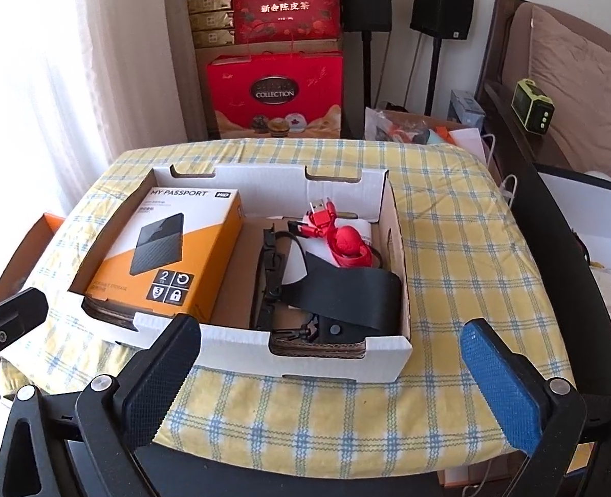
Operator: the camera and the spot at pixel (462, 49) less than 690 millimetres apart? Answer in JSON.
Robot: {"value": false}
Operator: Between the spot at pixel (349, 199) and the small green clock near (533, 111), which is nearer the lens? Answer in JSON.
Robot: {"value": "spot at pixel (349, 199)"}
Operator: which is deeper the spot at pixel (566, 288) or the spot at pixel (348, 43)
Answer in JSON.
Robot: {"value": "spot at pixel (348, 43)"}
